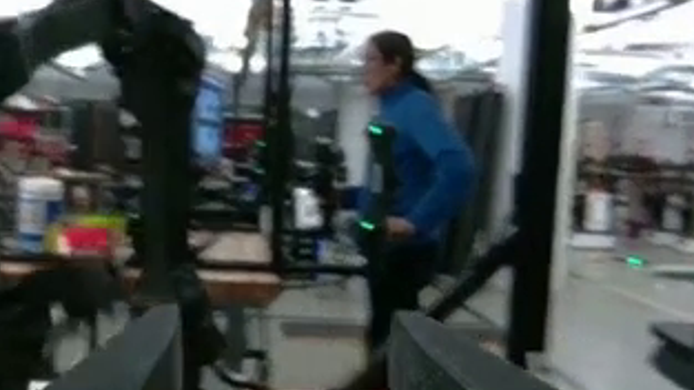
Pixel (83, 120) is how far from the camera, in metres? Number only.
3.396
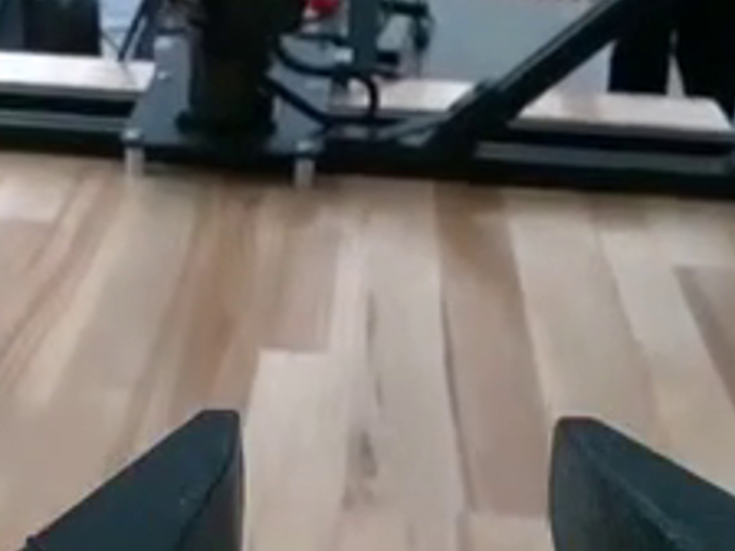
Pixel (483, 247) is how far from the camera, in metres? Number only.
0.612
